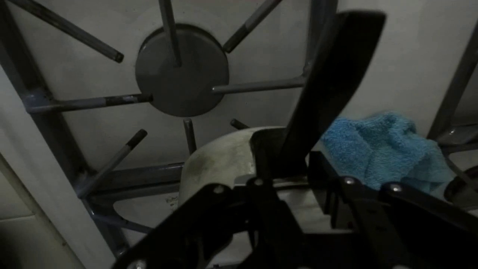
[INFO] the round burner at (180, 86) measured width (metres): 0.08
